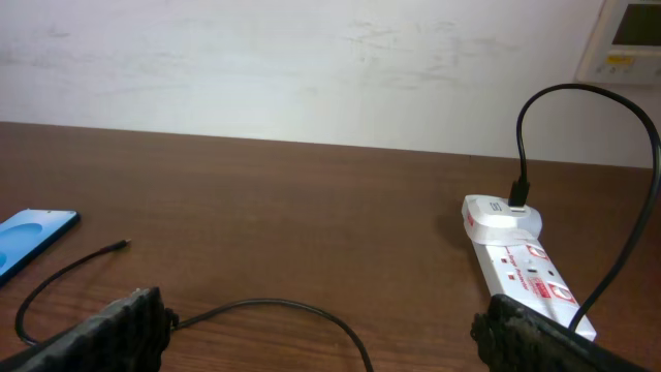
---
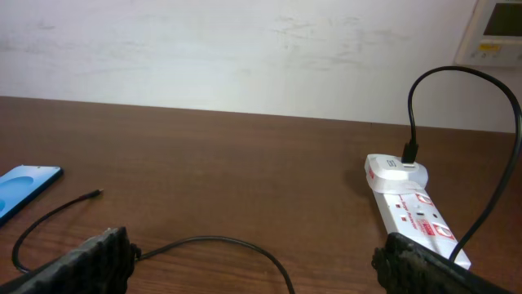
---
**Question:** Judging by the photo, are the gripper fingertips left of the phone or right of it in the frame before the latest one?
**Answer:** Right

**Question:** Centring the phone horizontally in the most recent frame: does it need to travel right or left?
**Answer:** Right

